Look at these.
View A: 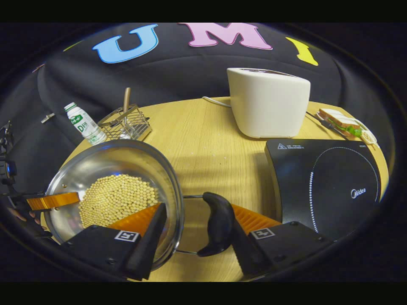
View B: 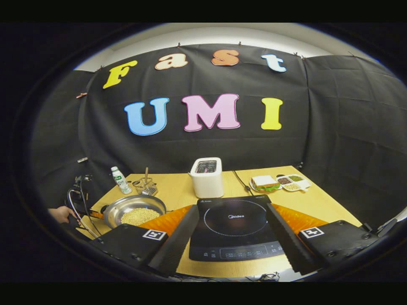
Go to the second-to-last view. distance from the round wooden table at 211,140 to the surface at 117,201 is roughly 10 inches
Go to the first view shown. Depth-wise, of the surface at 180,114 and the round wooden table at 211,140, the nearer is the round wooden table at 211,140.
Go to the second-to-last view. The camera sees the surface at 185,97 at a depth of 25 inches.
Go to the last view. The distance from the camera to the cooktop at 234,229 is 11 inches.
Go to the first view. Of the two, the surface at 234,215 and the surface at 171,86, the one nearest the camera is the surface at 234,215.
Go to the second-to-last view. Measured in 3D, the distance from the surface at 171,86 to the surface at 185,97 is 4 inches.
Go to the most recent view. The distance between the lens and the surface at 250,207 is 14 inches.
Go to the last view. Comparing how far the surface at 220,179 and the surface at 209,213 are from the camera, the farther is the surface at 220,179.
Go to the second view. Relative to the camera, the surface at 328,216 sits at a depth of 8 inches.
